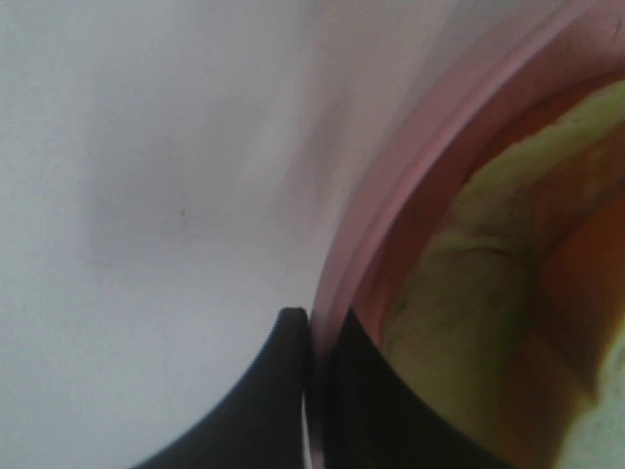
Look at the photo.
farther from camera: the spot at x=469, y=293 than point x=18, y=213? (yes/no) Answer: No
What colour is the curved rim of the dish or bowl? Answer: Pink
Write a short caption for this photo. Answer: A dark gripper meets the edge of a pink dish with colourful contents.
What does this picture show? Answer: A close, blurry view shows dark gripper tips at the rim of a pink dish holding yellowish-green and orange items, on a pale surface.
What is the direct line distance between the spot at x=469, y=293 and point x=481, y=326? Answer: 1.0 centimetres
